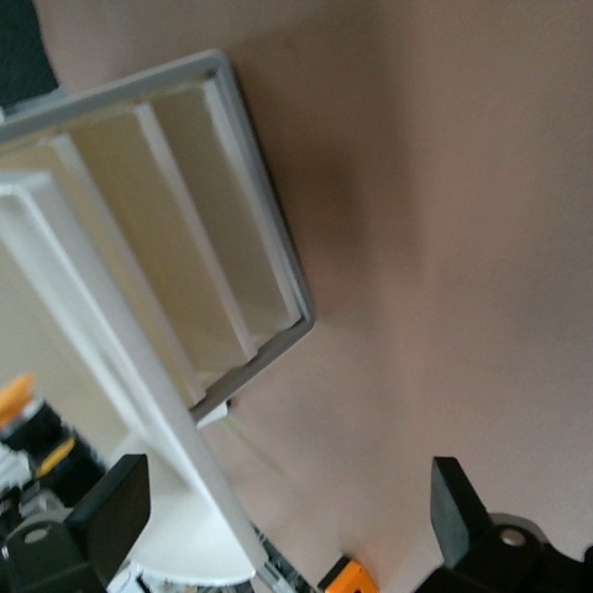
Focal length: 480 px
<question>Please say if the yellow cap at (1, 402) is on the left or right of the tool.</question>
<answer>left</answer>
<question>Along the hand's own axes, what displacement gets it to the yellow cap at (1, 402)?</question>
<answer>21.7 cm left; 2.4 cm down; 17.2 cm forward</answer>
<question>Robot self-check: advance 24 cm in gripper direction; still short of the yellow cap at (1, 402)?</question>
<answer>no</answer>
